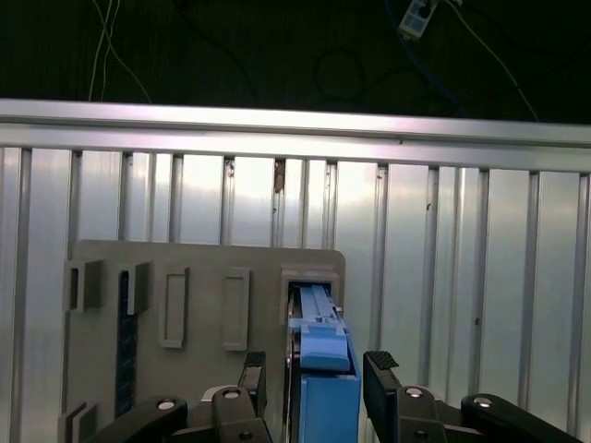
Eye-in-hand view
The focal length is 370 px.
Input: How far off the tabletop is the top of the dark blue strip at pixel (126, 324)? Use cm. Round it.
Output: 3
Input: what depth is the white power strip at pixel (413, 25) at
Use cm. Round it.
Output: 108
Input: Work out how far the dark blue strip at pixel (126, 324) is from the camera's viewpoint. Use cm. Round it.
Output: 26
